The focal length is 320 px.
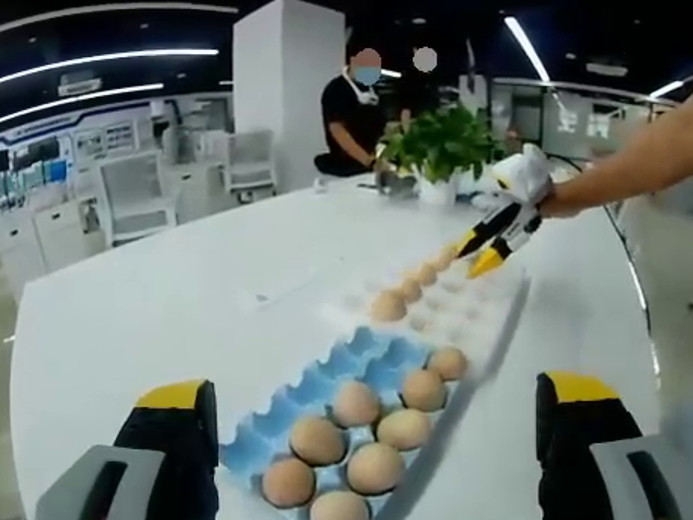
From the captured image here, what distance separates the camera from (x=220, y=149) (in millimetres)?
2620

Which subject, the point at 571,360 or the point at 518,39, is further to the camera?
the point at 518,39

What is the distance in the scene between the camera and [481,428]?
0.261 m

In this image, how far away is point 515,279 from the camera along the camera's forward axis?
0.467 m

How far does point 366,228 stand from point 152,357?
578mm

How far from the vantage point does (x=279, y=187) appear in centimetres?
327.2

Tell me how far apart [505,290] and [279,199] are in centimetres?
87.5

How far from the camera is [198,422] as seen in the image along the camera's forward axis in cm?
7.8

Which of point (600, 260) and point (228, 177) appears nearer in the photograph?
point (600, 260)

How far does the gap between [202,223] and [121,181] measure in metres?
1.100

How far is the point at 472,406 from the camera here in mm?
289

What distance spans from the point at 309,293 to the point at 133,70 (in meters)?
6.200

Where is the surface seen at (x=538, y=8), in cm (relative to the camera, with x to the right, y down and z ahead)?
(239.3, -315.8, 255.6)

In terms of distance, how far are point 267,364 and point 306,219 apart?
1.891ft

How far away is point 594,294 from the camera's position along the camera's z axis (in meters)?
0.433

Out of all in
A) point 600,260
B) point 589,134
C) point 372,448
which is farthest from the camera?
point 589,134

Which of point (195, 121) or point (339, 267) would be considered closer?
point (339, 267)

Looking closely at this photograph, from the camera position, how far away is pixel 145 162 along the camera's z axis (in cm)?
150.3

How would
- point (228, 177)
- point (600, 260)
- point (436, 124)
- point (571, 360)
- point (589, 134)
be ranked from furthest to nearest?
1. point (589, 134)
2. point (228, 177)
3. point (436, 124)
4. point (600, 260)
5. point (571, 360)

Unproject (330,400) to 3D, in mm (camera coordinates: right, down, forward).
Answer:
(-17, 132, 283)

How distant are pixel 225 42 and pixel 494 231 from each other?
17.299 ft

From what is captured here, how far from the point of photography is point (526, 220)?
39.6 centimetres

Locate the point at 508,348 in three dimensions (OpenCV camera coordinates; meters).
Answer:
(0.202, 0.117, 0.360)
